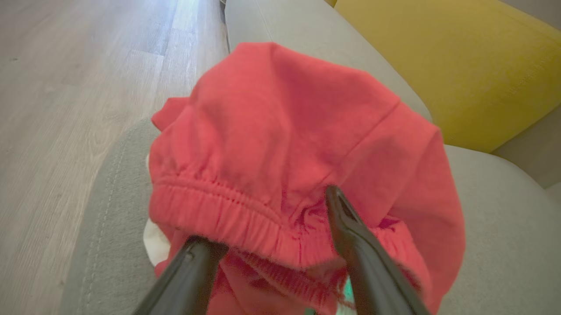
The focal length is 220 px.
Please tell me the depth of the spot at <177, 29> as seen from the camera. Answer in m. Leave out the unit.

1.121

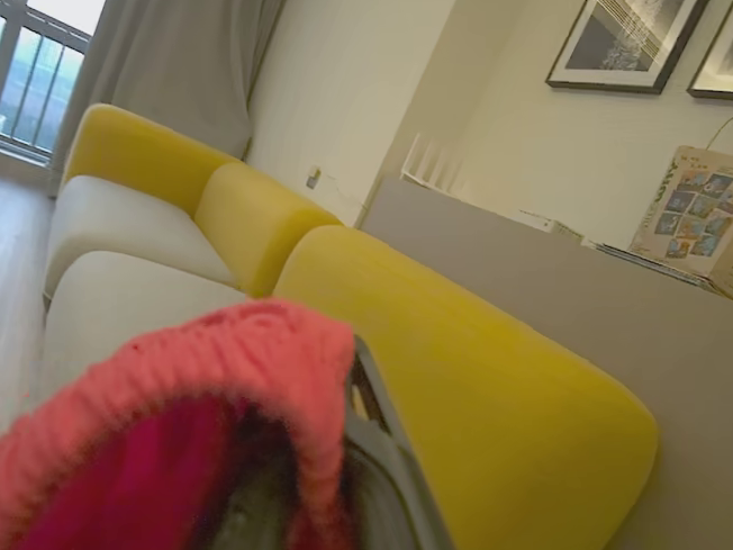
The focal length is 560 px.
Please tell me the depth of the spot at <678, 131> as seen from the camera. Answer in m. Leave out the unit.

1.492

